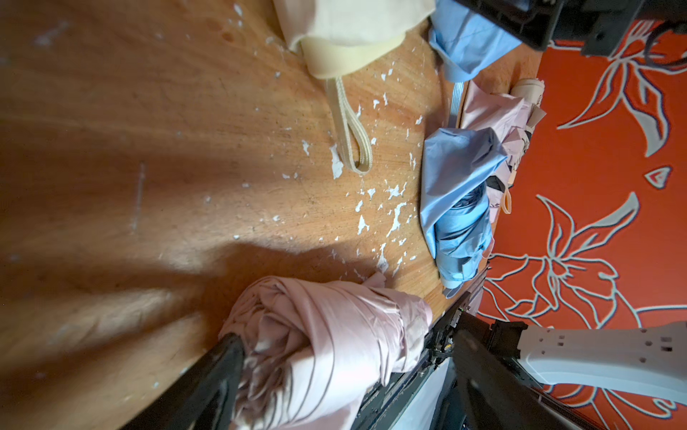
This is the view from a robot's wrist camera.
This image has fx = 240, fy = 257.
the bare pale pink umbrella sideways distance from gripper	left by 12 mm
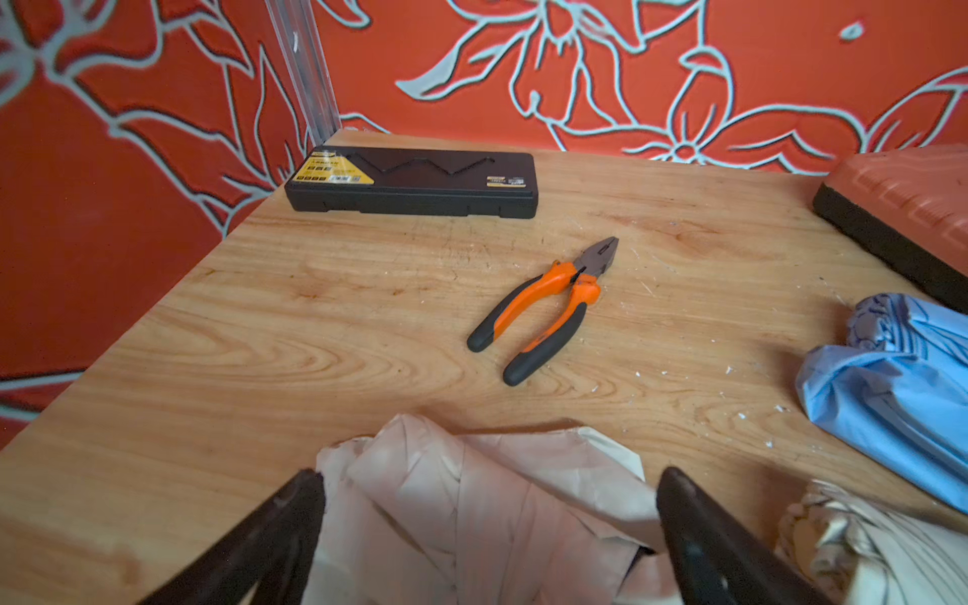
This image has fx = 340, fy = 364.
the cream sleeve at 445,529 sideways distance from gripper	left by 17 mm
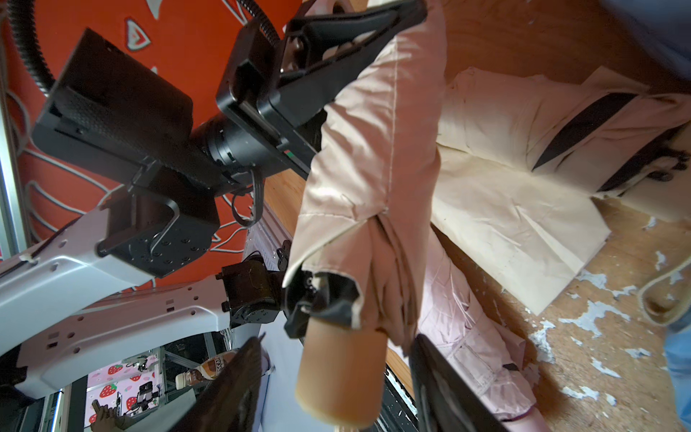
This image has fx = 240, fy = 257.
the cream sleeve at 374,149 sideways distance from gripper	right by 13 mm
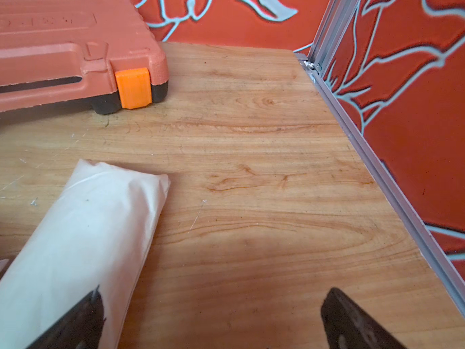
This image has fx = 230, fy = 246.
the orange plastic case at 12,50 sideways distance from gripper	left by 195 mm
